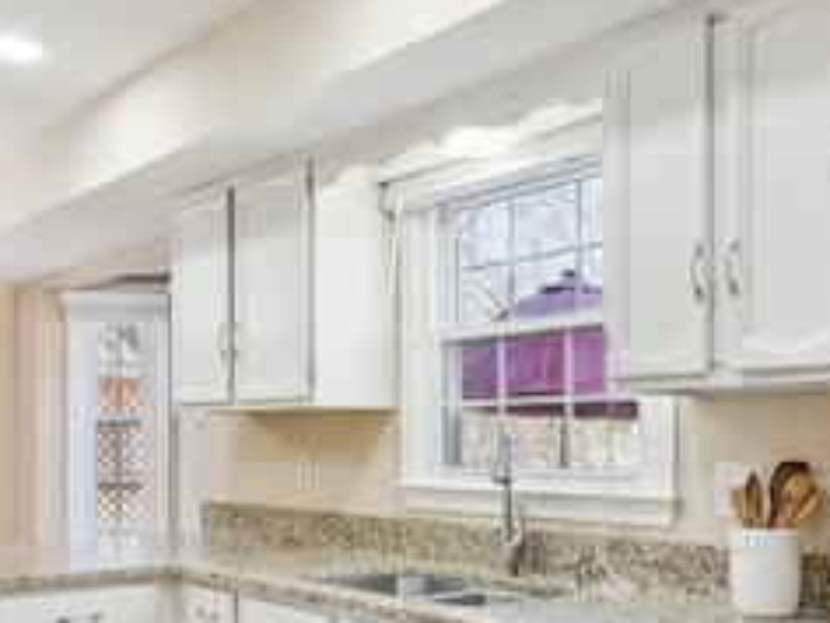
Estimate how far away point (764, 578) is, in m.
2.279
